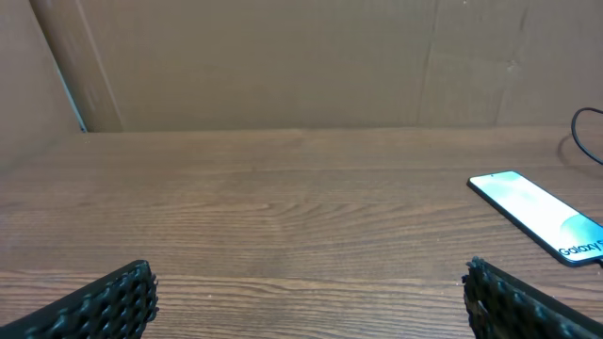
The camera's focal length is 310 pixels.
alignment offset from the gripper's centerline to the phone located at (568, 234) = right 28.3 centimetres, then down 13.1 centimetres
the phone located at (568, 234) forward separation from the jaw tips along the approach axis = 18.8 centimetres
